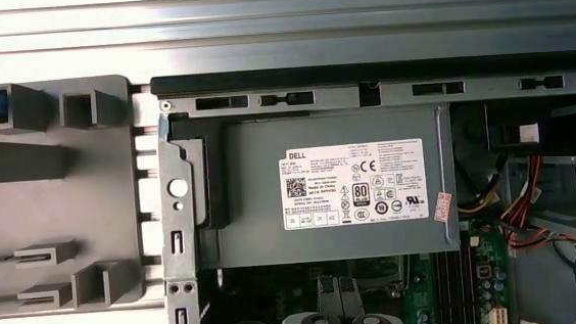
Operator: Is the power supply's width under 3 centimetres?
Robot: no
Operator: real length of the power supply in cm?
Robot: 11.8 centimetres
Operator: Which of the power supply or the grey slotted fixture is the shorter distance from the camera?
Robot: the power supply
